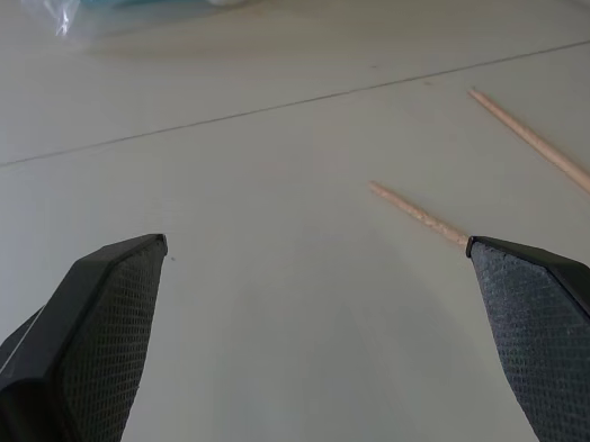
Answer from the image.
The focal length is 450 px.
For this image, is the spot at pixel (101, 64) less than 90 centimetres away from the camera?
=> yes
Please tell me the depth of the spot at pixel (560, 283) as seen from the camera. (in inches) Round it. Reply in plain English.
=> The z-distance from the camera to the spot at pixel (560, 283) is 3 inches.
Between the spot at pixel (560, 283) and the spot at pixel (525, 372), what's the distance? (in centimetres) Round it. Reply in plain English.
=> The actual distance between the spot at pixel (560, 283) and the spot at pixel (525, 372) is close to 2 centimetres.
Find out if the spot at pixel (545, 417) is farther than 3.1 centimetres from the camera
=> yes
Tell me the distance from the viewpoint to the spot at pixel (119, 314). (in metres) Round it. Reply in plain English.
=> The camera sees the spot at pixel (119, 314) at a depth of 0.07 metres.
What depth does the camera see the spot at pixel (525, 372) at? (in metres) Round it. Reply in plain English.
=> The camera is separated from the spot at pixel (525, 372) by 0.08 metres.
